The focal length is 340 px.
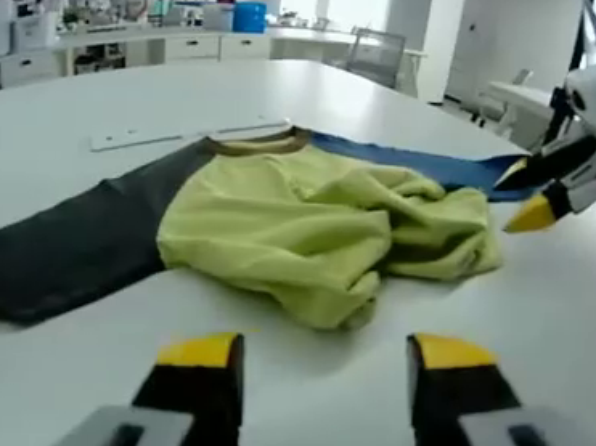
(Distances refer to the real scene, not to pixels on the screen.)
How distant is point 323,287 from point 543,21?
5356 mm

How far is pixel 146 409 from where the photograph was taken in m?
0.070

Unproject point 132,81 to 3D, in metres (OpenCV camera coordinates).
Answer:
(-0.388, -0.316, 0.663)

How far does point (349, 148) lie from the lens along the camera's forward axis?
44.3 centimetres

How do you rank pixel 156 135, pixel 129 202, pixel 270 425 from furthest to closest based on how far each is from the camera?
pixel 156 135, pixel 129 202, pixel 270 425

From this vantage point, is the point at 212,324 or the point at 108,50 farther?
the point at 108,50

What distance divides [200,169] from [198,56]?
2146 millimetres

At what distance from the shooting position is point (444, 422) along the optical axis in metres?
0.068

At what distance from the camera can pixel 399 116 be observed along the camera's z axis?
63.1 centimetres

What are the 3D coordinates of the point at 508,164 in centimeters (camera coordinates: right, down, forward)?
(33.4, -8.8, 45.8)

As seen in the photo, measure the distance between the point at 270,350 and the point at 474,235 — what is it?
185 mm

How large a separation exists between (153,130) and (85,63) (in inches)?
183.38

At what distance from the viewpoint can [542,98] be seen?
1.856m

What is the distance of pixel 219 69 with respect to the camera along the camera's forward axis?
0.811 meters

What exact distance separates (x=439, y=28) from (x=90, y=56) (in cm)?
485.5

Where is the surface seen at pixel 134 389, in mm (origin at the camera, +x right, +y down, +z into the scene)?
(-88, 90, 150)

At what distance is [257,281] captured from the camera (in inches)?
8.06

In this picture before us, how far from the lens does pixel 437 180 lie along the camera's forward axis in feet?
1.308

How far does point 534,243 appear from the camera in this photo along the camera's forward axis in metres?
0.297

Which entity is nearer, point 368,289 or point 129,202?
point 368,289

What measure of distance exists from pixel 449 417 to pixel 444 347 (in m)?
0.037

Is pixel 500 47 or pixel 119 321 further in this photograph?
pixel 500 47

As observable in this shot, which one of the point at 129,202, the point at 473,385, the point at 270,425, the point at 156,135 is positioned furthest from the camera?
the point at 156,135
